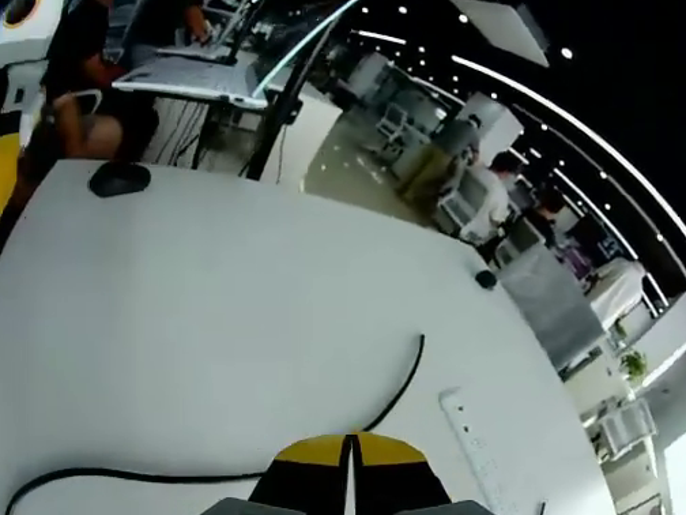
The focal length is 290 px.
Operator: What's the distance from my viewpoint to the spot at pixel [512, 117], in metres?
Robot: 4.261 m
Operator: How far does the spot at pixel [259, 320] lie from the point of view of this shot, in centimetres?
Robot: 31.0 cm
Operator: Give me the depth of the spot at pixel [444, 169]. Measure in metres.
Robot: 3.137 m
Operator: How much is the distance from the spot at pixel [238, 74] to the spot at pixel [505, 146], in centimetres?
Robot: 550.0 cm
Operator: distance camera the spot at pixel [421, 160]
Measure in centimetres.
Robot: 321.0 cm
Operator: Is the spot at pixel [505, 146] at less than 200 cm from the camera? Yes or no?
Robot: No
